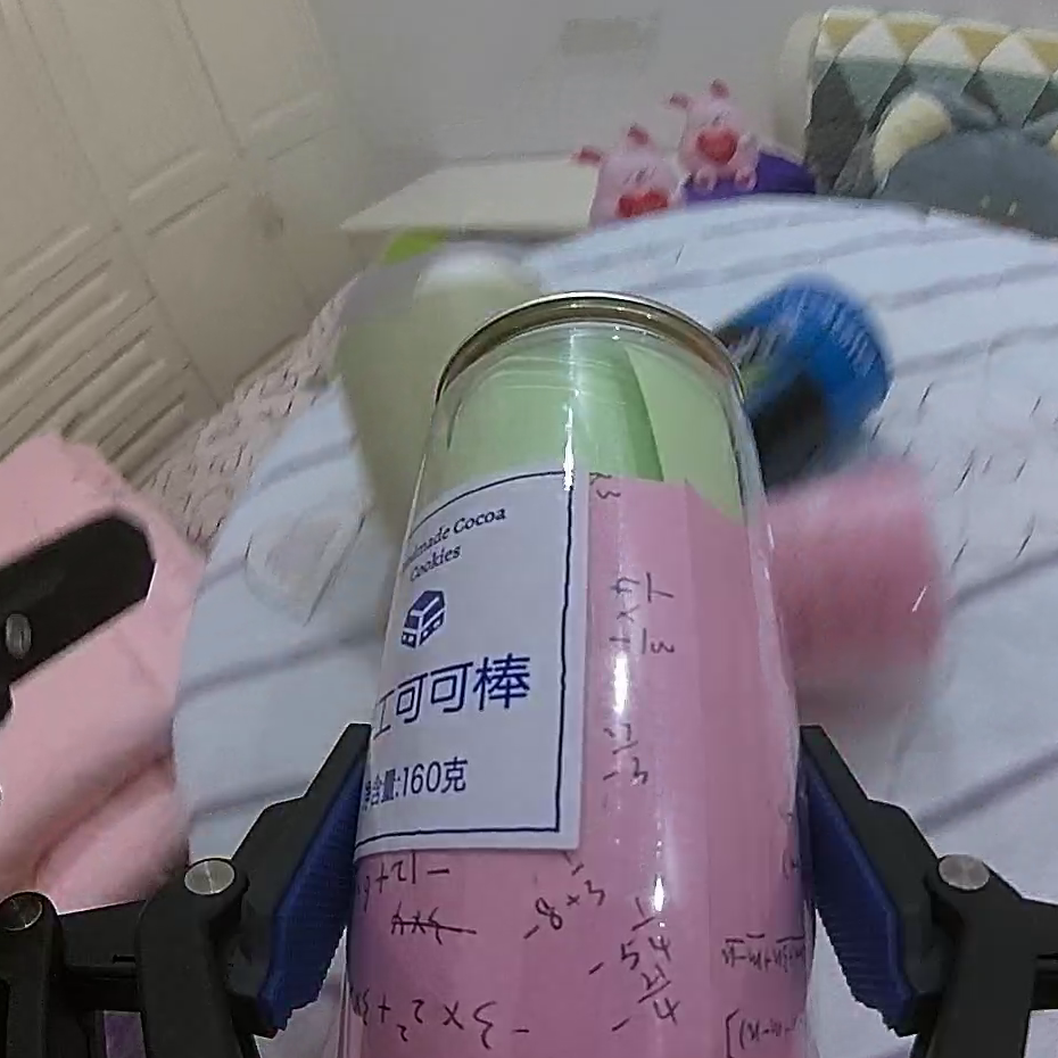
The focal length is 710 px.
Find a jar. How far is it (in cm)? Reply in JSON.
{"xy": [584, 927], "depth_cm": 6.6}
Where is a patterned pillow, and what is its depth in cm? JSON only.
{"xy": [989, 75], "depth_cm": 67.0}
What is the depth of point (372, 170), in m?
1.796
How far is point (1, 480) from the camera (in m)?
0.924
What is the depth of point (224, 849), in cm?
20.0
